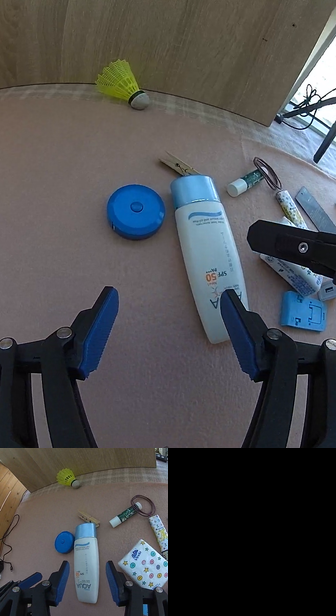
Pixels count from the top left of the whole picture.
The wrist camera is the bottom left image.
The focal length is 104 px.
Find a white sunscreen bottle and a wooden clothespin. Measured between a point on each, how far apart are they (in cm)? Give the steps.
White sunscreen bottle: pixel (86, 564), depth ≈ 16.5 cm
Wooden clothespin: pixel (88, 519), depth ≈ 21.2 cm
Gap in the image plane ≈ 8.1 cm
Depth gap = 21.2 - 16.5 = 4.7 cm
Straight-line distance = √(gap in the image plane² + depth gap²) = √(8.1² + 4.7²) = 9.4 cm
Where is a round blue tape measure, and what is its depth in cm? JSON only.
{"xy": [64, 541], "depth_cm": 21.8}
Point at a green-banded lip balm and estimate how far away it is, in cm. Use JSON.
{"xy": [125, 515], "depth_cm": 17.7}
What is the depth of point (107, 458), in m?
0.226
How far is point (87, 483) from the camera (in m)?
0.275
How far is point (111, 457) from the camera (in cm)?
21.8
